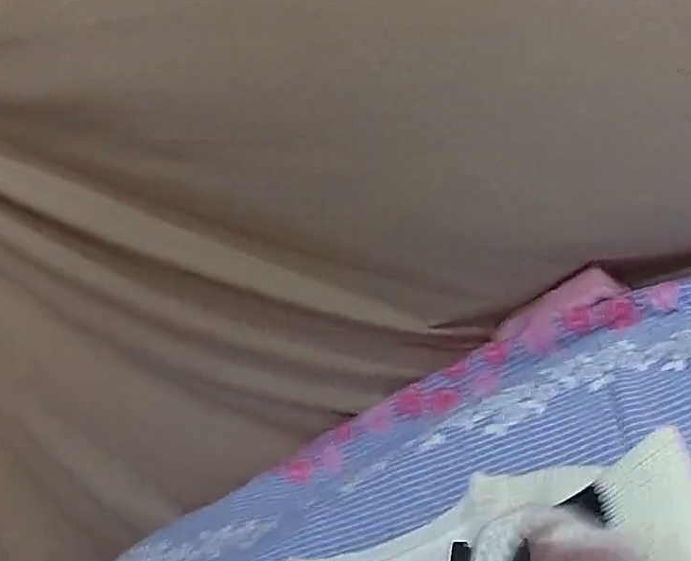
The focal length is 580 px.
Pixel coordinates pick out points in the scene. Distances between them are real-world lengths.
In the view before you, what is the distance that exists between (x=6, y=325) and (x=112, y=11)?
16.35 inches

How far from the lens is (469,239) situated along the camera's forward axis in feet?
1.588

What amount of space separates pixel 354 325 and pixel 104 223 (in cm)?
27.6

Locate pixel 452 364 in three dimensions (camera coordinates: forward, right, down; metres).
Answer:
(0.583, 0.108, 0.085)

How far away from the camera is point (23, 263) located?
0.618m

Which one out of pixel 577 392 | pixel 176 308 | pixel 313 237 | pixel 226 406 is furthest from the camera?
pixel 226 406

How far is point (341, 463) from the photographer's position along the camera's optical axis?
0.587 metres

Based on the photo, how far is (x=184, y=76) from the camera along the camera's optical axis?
0.452 meters

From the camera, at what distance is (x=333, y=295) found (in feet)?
1.832

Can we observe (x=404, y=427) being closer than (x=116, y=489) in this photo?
Yes

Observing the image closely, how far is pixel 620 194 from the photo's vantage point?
0.424 m

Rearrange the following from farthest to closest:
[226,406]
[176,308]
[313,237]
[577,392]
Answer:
1. [226,406]
2. [176,308]
3. [313,237]
4. [577,392]

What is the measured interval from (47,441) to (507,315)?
24.28 inches

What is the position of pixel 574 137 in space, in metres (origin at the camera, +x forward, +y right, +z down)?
(0.410, 0.164, -0.114)

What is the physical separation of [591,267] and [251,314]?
0.329 metres

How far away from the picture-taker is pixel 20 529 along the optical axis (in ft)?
2.398

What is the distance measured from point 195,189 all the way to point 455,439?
1.032ft

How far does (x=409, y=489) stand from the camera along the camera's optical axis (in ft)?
1.414

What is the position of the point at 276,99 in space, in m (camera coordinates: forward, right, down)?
(0.450, -0.059, -0.144)

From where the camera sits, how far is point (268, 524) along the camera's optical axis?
54.5cm

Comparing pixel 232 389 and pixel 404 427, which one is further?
pixel 232 389

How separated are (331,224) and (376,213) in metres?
0.043

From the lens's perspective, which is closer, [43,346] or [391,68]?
[391,68]
